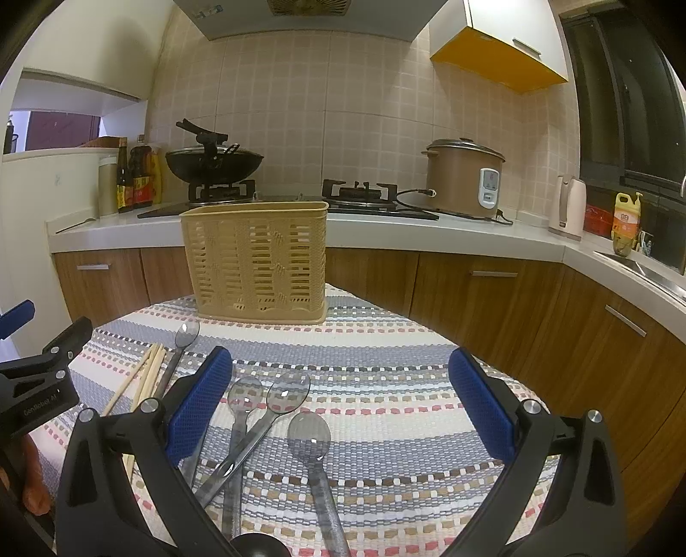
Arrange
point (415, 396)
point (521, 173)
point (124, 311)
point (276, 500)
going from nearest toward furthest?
point (276, 500) < point (415, 396) < point (124, 311) < point (521, 173)

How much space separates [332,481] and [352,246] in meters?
0.39

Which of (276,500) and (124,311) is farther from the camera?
(124,311)

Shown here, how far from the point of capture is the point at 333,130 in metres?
0.92

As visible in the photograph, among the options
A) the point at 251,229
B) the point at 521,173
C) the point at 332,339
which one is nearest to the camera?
the point at 251,229

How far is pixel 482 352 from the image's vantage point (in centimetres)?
64.6

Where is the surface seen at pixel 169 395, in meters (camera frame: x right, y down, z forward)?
(-0.057, 0.039, 0.068)

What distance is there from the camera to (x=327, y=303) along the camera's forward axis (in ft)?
1.27

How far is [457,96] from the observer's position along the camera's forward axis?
879 mm

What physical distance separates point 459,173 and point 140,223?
85.3cm

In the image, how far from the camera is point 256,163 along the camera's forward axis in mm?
696

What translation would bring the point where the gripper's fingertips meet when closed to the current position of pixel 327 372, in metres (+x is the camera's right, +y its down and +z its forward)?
(-0.016, 0.058, 0.125)

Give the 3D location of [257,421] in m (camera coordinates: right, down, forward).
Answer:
(-0.071, 0.120, 0.190)

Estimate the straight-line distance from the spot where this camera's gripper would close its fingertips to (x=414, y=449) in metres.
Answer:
0.12

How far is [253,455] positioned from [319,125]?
3.434 feet

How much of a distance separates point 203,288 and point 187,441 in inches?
11.58

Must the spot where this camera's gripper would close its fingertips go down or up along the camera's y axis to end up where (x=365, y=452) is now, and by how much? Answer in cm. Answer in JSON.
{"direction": "down", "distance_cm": 9.5}

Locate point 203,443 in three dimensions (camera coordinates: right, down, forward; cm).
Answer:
(-11.1, 13.2, 16.0)

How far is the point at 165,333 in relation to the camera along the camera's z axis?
0.29 metres

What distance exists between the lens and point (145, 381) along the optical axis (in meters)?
0.21

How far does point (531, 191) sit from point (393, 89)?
78.8 cm

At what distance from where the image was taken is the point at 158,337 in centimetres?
27.9

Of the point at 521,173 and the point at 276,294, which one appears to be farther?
the point at 521,173

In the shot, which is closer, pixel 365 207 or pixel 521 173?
pixel 365 207

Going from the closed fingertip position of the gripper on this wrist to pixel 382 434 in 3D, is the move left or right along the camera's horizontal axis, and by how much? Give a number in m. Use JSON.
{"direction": "right", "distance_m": 0.032}

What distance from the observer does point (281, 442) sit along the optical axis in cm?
17.4

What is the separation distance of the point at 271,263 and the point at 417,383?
0.681 feet
